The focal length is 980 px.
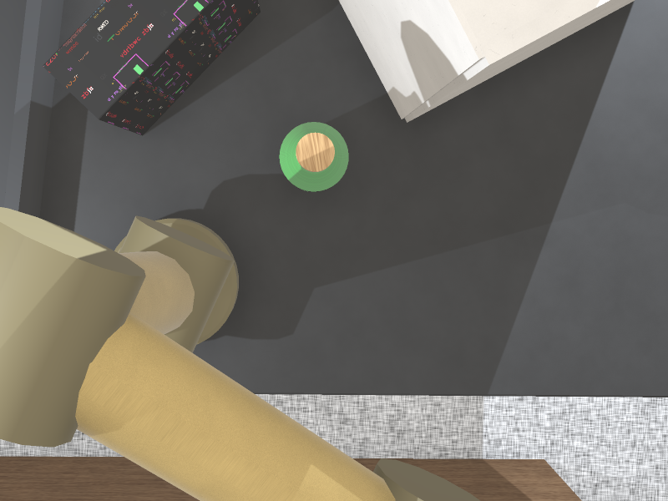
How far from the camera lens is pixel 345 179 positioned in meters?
0.98

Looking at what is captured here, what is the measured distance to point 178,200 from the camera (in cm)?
98.0

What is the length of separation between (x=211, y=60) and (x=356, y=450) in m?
0.97

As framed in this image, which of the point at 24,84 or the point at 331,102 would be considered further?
the point at 331,102

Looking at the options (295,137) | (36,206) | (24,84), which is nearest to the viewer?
(295,137)

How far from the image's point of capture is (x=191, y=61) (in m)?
0.88

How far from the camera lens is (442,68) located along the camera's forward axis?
65.5 cm

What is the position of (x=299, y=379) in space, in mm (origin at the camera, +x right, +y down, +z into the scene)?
(-35, 131, 994)

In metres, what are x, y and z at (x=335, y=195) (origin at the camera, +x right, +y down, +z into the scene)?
(0.001, -0.055, 0.985)

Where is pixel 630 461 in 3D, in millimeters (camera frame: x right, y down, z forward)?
(538, 382, 1769)

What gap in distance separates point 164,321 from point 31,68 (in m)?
0.30

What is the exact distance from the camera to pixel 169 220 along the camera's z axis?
0.95 meters

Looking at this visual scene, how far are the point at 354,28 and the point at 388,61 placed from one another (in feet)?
0.39

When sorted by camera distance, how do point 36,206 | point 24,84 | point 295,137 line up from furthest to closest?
point 36,206 → point 24,84 → point 295,137

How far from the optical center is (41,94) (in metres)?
0.93

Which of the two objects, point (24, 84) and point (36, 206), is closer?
point (24, 84)

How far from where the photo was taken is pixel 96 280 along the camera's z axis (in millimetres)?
525

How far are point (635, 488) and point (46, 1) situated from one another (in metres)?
1.36

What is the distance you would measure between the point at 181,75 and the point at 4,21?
0.21m

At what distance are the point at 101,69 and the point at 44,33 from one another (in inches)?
7.30

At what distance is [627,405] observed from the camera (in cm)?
176.3

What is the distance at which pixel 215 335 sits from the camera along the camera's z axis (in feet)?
3.25
